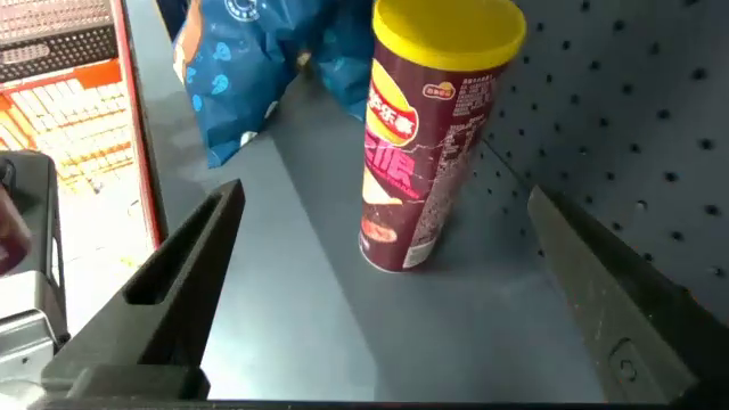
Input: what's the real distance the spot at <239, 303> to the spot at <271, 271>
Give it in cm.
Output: 3.7 cm
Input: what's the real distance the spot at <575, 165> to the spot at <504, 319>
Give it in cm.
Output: 13.5 cm
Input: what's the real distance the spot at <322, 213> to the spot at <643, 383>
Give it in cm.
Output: 30.8 cm
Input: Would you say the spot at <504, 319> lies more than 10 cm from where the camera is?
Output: yes
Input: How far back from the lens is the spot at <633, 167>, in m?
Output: 0.219 m
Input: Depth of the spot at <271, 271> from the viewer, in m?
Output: 0.326 m
